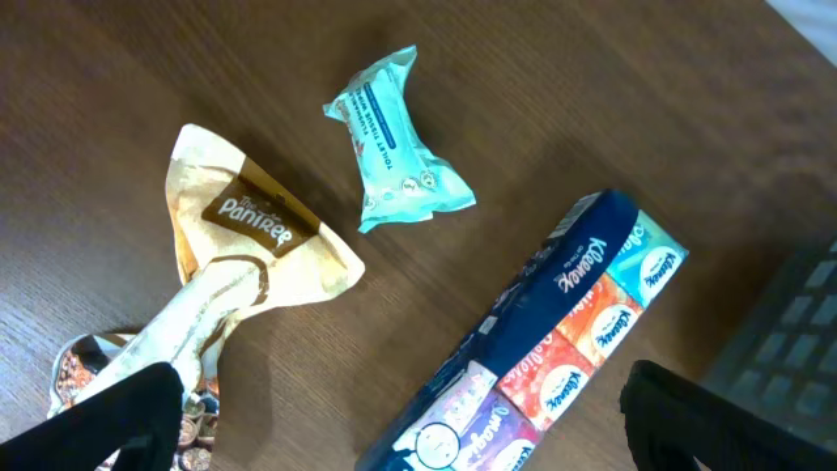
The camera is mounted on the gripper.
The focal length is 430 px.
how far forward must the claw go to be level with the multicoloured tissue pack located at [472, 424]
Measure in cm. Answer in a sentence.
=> Only counting the approach direction, the multicoloured tissue pack located at [472, 424] is forward of the fingertip plane by 11.1 cm.
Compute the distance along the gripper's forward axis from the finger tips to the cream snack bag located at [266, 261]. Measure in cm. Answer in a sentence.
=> Along where the gripper points, the separation between its tips and the cream snack bag located at [266, 261] is 16.6 cm.
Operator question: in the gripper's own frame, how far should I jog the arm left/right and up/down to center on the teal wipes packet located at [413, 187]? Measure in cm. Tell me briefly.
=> You'd move 0.3 cm left and 2.4 cm down.
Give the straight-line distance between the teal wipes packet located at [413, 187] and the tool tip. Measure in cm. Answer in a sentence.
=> The teal wipes packet located at [413, 187] lies roughly 20.0 cm from the fingertips.
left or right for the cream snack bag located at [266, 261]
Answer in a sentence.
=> With respect to the fingers, the cream snack bag located at [266, 261] is located on the left.
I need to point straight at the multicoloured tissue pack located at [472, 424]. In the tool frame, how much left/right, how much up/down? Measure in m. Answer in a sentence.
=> It's 0.033 m right and 0.145 m down in the gripper's frame.
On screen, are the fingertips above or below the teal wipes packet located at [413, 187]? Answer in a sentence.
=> In the image, the fingertips are below the teal wipes packet located at [413, 187].
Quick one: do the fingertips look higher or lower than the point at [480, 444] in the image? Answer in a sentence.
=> The fingertips are higher in the image.
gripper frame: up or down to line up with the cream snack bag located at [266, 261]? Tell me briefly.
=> It's down in the gripper's frame.
